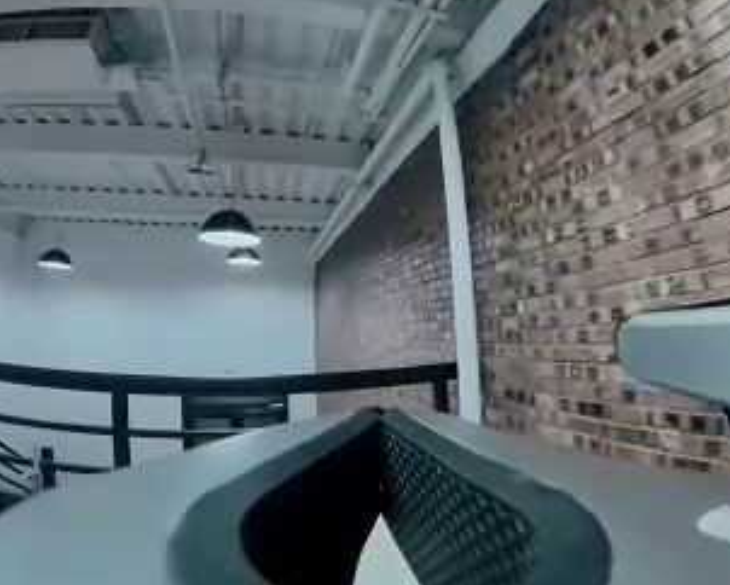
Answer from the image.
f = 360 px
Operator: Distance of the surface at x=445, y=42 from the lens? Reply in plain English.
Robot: Around 171 cm.
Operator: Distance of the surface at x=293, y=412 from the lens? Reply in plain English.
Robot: Around 683 cm.
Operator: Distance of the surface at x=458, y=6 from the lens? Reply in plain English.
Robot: Around 167 cm.
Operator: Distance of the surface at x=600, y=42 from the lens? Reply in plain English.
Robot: Around 91 cm.
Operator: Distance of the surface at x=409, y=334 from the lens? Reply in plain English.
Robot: Around 257 cm.
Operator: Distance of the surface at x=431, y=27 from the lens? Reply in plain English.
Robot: Around 148 cm.
